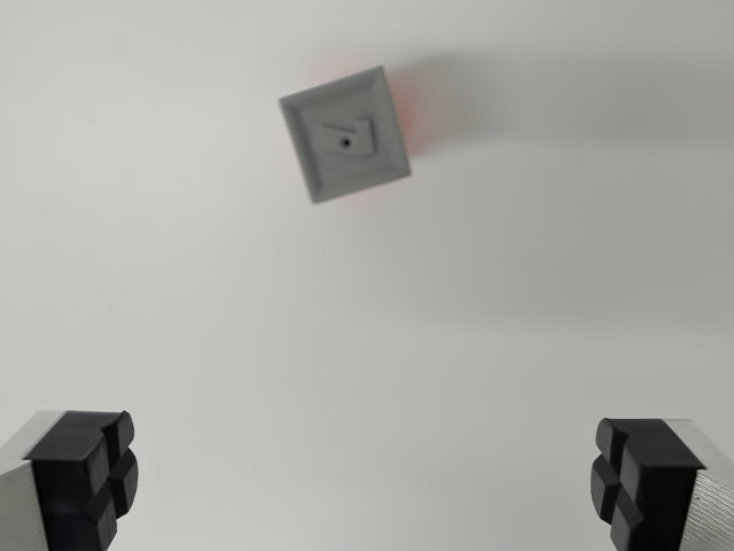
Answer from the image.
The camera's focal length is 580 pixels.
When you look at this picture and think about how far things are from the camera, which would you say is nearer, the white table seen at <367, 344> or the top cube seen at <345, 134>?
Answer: The top cube.
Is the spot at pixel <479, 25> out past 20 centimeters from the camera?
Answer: Yes.
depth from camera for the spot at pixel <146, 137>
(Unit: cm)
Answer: ~39.3 centimeters.
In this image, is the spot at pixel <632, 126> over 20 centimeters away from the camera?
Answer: Yes.
